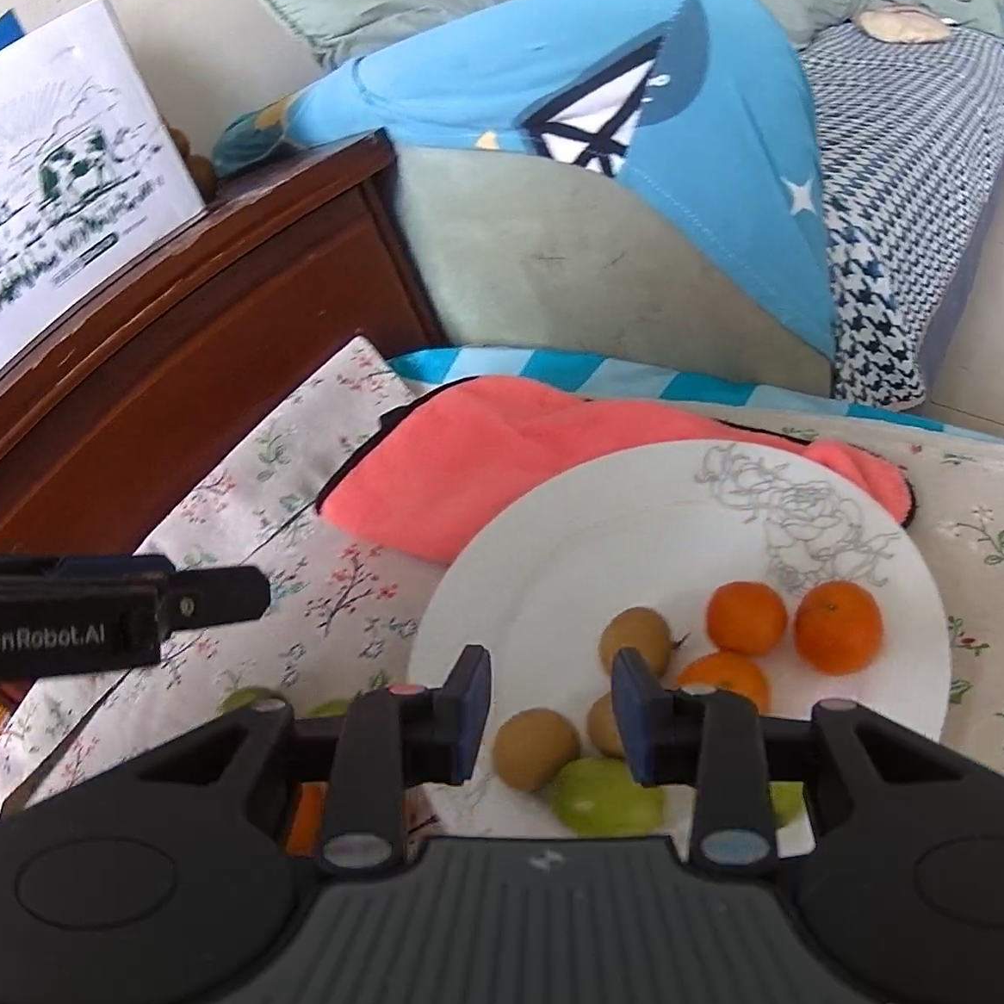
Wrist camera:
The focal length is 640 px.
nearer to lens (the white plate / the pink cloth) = The white plate.
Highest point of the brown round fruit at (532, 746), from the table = 0.03 m.
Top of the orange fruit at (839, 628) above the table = 0.04 m.
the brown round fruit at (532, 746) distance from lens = 0.20 m.
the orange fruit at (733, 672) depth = 0.20 m.
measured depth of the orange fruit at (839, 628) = 0.20 m.
